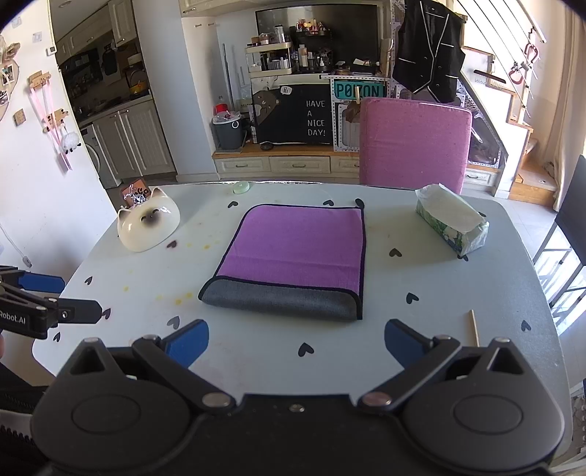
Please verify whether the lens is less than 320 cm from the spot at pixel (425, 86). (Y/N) Y
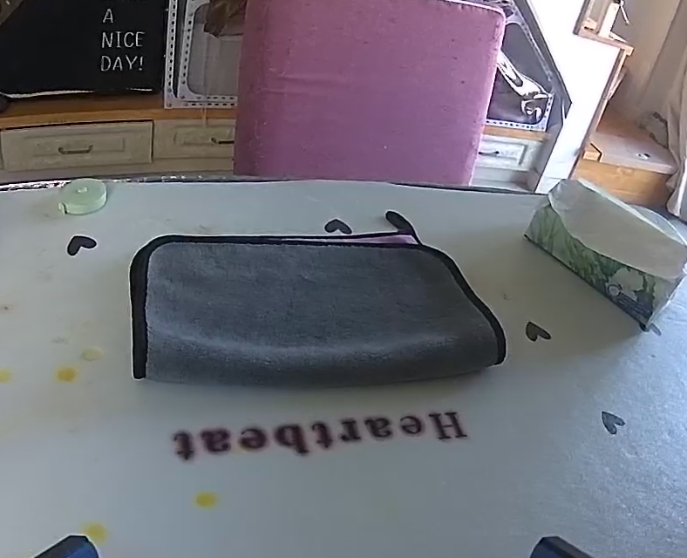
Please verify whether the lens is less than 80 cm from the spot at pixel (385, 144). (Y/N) N
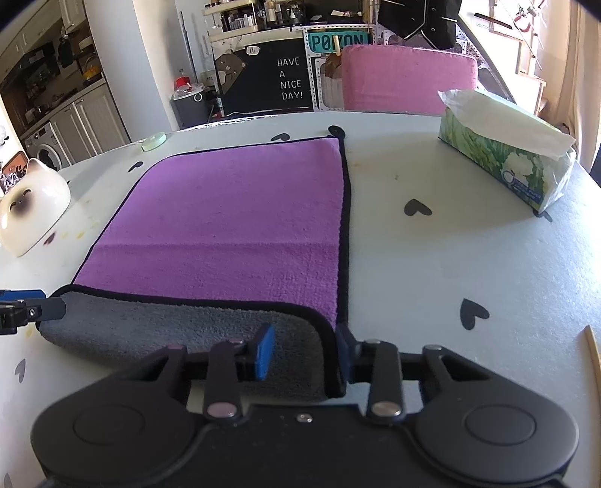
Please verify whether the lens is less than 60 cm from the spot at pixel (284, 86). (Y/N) N
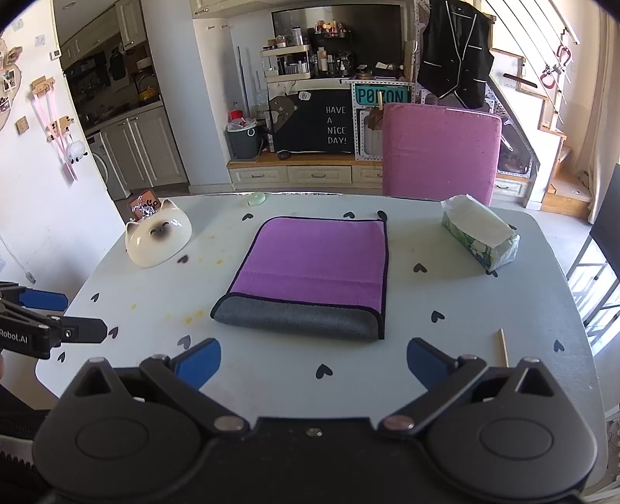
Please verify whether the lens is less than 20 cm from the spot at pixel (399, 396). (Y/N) N
